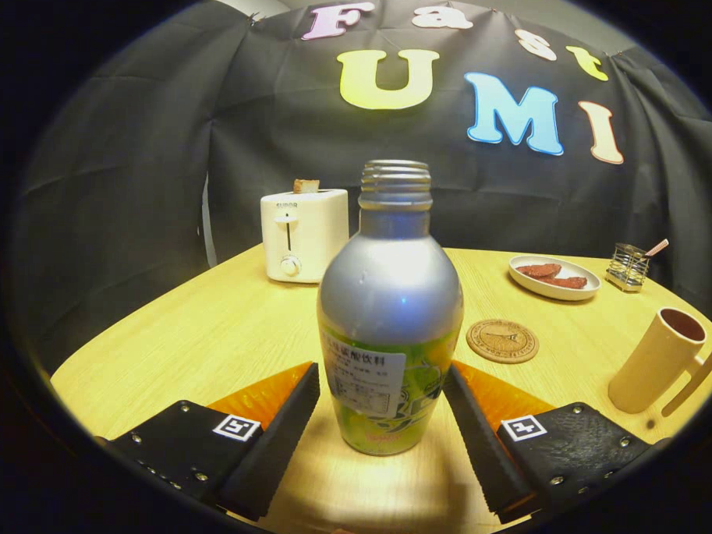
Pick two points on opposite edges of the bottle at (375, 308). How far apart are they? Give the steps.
True size ≈ 5.7 cm
Opposite edges: (318, 308), (463, 308)
Size in the image = 463 - 318 = 145 px
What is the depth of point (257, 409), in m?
0.086
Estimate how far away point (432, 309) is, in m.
0.088
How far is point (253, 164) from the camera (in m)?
0.650
